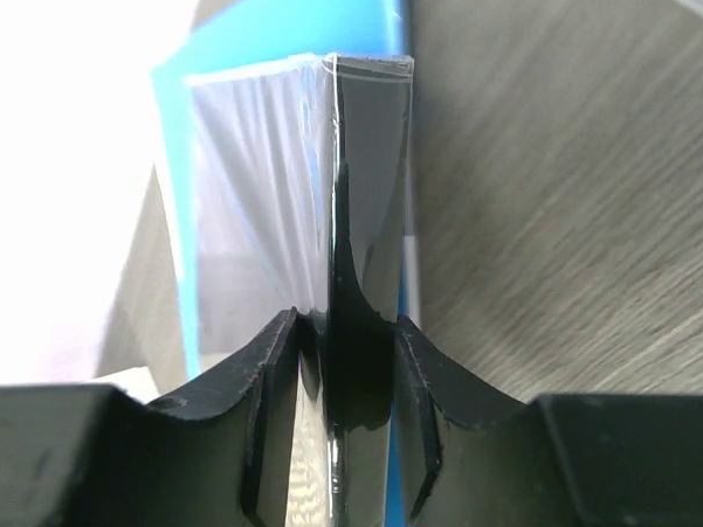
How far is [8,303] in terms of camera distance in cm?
46.1

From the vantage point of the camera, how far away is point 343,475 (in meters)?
0.143

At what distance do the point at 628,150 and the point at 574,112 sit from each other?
0.022 m

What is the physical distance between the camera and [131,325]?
0.466m

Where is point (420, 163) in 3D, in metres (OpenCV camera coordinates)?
(0.030, -0.043, 0.197)

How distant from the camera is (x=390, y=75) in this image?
0.120 metres

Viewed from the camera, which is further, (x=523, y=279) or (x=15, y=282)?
(x=15, y=282)

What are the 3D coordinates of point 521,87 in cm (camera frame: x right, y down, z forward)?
(6.1, -6.4, 16.4)

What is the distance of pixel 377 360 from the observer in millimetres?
135

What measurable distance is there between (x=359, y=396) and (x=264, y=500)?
0.187ft

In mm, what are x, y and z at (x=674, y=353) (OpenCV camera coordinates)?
(102, 28, 142)

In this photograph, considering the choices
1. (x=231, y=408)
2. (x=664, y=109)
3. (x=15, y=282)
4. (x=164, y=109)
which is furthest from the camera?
(x=15, y=282)

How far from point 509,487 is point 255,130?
0.222m

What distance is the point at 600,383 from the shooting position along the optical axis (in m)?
0.158

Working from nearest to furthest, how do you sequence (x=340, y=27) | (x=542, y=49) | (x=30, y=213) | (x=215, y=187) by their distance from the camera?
(x=542, y=49)
(x=340, y=27)
(x=215, y=187)
(x=30, y=213)

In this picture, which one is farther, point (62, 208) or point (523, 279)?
point (62, 208)

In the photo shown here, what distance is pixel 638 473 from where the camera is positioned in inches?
1.18

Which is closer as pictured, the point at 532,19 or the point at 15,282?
the point at 532,19

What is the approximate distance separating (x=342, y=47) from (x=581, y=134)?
4.25 inches

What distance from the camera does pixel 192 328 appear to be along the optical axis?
1.151 ft

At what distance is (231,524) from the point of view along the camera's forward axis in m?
0.068

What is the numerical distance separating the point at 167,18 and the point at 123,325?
30.5cm

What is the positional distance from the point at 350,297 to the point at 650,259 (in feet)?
0.318
